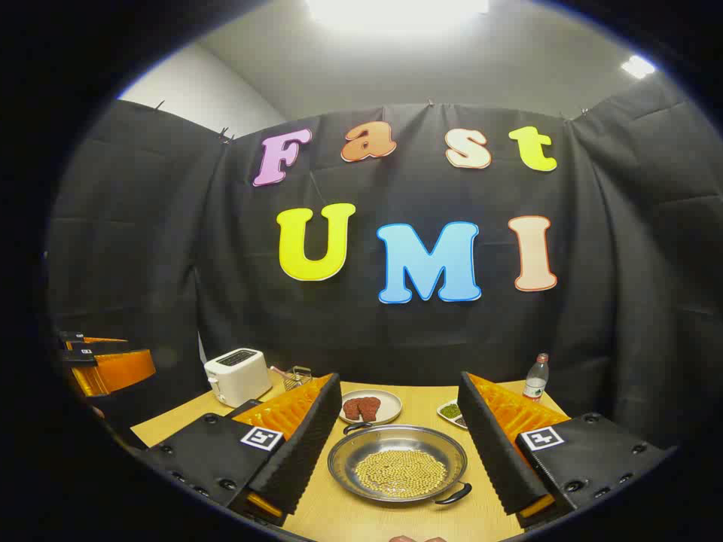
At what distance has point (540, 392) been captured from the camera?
42.0 centimetres

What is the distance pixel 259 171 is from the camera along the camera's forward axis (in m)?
0.998

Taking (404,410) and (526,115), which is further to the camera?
(526,115)

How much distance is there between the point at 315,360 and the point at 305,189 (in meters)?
0.785

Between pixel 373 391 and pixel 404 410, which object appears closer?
pixel 404 410

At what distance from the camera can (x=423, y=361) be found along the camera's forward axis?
0.781m

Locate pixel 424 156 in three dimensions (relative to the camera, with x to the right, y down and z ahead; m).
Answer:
(0.228, -0.513, 0.828)

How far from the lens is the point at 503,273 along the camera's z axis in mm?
727

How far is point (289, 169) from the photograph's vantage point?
38.28 inches

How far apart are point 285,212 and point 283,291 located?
1.189 feet

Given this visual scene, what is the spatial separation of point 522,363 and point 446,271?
0.492m

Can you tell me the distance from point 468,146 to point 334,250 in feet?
2.372

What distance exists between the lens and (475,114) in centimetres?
78.7

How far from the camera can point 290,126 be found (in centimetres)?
100.8

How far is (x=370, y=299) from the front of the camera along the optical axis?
0.841 meters

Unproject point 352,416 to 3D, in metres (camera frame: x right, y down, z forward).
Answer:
(-0.044, 0.467, 0.572)

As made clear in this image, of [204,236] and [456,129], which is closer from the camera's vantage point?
[456,129]

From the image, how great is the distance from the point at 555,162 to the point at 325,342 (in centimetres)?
128.1

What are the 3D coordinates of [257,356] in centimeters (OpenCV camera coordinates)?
(-36.6, 32.2, 72.7)

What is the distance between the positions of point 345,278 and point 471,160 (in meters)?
0.713

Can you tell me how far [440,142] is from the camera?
0.817 m
